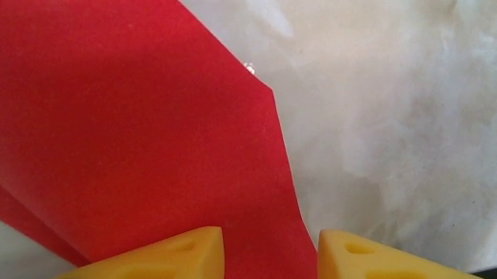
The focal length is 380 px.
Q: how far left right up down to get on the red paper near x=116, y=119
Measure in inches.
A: 1.3 left, then 1.4 up
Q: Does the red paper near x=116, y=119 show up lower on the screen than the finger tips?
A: no
